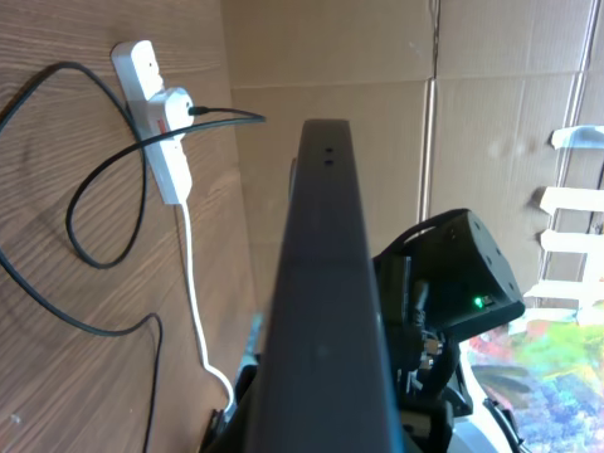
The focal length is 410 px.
[INFO] closest to lens, pixel (378, 249) or pixel (180, 151): pixel (180, 151)
[INFO] estimated 3D distance, pixel (378, 249) to pixel (517, 296): 83.9 cm
[INFO] pixel (580, 214) to pixel (242, 268) straight line: 85.1 cm
[INFO] pixel (238, 205) distance from lens: 95.2 cm
[INFO] pixel (580, 214) vs pixel (517, 296) nearer camera: pixel (517, 296)
[INFO] viewer distance to pixel (242, 268): 97.5 cm
